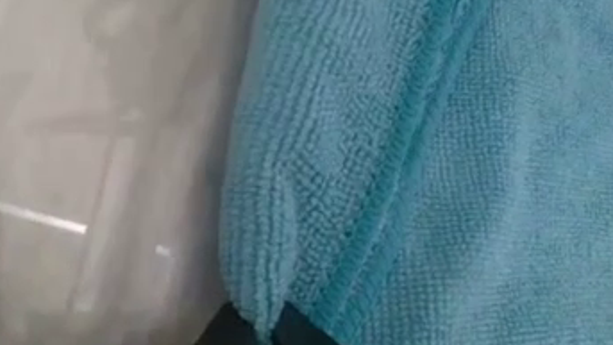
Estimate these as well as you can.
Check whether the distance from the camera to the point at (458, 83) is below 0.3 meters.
Yes
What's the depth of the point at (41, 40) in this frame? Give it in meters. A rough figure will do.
0.10
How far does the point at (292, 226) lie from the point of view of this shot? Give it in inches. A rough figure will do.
4
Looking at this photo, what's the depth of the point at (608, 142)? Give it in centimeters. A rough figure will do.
18
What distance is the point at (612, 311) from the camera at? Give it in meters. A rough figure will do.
0.17
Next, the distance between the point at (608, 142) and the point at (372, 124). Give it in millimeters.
86
